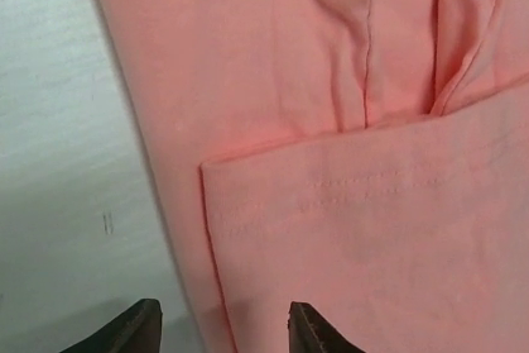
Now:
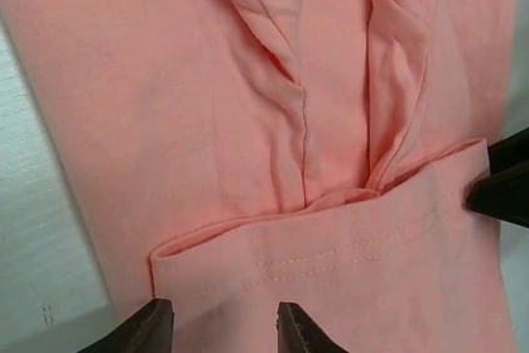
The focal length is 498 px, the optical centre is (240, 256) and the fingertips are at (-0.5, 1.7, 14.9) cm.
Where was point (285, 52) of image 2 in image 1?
out of view
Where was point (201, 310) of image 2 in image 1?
[254, 226]
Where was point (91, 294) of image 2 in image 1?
[144, 203]
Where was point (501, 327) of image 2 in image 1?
out of view
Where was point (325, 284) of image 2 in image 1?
[384, 208]
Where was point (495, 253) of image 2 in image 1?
out of view
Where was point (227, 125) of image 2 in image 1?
[288, 36]
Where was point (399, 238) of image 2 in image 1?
[465, 164]
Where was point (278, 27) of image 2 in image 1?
out of view
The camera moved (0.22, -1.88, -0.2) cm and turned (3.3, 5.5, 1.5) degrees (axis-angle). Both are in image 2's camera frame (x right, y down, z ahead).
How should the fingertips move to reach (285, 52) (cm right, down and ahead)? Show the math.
In image 1: out of view, so can't triangulate
Depth by eye ≈ 16.2 cm
Right of the camera = (x - centre x) · depth / focal length = (285 - 240) · 16.2 / 498 = 1.5 cm
Down from the camera = (y - centre y) · depth / focal length = (52 - 256) · 16.2 / 498 = -6.6 cm
From the fingertips = (right, down, depth) - fingertips = (1.5, -6.6, 16.2) - (-0.5, 1.7, 14.9) = (2.0, -8.3, 1.3) cm
Between the fingers? no
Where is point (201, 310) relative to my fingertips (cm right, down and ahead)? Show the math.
In image 1: (254, 226)
Lens distortion: small
With the camera's turn undone = (254, 226) rotated by (-3.3, -5.5, -1.5) degrees = (206, 255)
Disparity in y = 255 - 310 = -55 px
Pixels from centre = 255 - 256 = -1 px
Depth = (focal length · move down - pixels from centre · move ahead) / disparity = (498 · (-1.88) - (-1) · (-0.2)) / (-55) = (-936.24 - 0.2) / (-55) = -936.44 / (-55) = 17.0 cm
Right of the camera = (x - centre x) · depth / focal length = (201 - 240) · 17.0 / 498 = -1.3 cm
Down from the camera = (y - centre y) · depth / focal length = (310 - 256) · 17.0 / 498 = 1.8 cm
From the fingertips = (right, down, depth) - fingertips = (-1.3, 1.8, 17.0) - (-0.5, 1.7, 14.9) = (-0.8, 0.1, 2.1) cm
Between the fingers? maybe
